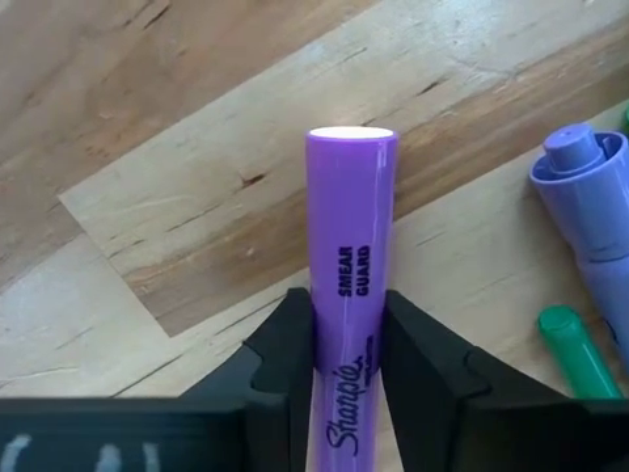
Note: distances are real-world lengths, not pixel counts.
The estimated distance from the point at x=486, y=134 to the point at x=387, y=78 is 0.026 meters.
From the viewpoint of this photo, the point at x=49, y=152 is 0.089 meters away.
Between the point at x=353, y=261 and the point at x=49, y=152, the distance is 0.068 meters.
